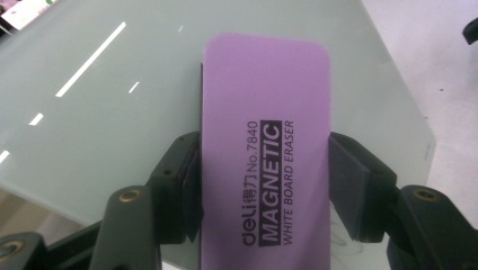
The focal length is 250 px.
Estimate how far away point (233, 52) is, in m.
0.083
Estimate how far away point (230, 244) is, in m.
0.075
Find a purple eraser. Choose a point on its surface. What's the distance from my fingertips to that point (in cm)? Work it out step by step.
Where the fingertips would meet: at (259, 151), depth ~ 11.4 cm
Purple eraser: at (266, 228), depth ~ 7.7 cm
Forward = object depth - fingertip depth = 7.7 - 11.4 = -3.7 cm
Right of the fingertips ~ -0.1 cm
Down from the fingertips ~ 2.2 cm
Total distance = sqrt(forward**2 + right**2 + down**2) = sqrt((-3.7)**2 + (-0.1)**2 + 2.2**2) = 4.3 cm
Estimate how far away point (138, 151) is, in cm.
9.1
